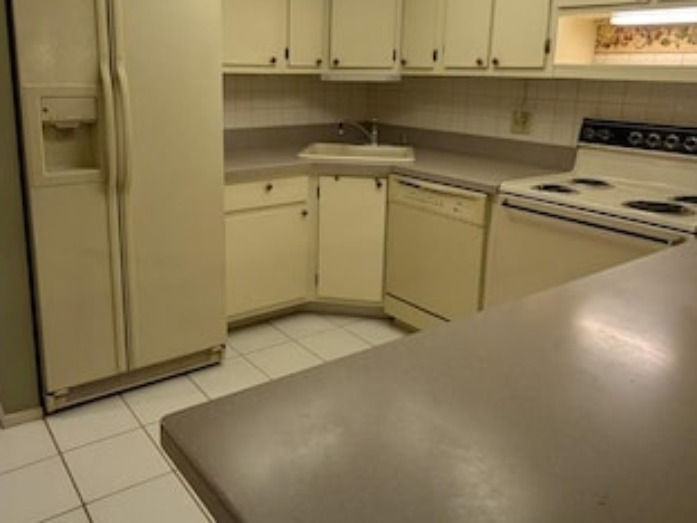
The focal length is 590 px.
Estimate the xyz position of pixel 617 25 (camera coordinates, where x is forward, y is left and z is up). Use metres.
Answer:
(2.65, -1.17, 1.06)

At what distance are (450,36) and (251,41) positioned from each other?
1.04 m

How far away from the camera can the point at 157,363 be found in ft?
8.79

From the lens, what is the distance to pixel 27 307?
89.2 inches

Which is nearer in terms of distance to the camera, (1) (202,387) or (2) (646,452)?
(2) (646,452)

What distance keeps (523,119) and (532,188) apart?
69cm

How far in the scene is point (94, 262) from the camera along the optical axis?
7.65ft

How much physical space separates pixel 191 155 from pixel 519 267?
1472 mm

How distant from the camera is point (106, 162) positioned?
2.23 meters

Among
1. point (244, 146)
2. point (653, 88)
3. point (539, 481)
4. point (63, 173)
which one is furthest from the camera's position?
point (244, 146)

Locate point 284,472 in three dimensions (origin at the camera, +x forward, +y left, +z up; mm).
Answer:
(743, 82, -246)

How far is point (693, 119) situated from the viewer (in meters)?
2.53

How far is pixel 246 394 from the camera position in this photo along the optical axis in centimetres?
90

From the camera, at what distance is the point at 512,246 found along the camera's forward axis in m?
2.61

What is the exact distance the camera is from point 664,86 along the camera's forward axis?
257cm

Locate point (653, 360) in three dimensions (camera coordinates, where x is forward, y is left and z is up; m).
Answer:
(1.08, -0.50, -0.15)

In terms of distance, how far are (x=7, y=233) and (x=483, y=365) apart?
188cm

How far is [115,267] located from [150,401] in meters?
0.61

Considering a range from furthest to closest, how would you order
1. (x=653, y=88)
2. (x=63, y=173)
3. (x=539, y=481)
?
1. (x=653, y=88)
2. (x=63, y=173)
3. (x=539, y=481)

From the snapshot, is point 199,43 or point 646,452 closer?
point 646,452

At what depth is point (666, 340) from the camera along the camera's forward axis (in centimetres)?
115

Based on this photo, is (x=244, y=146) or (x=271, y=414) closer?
(x=271, y=414)

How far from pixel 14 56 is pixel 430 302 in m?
2.17
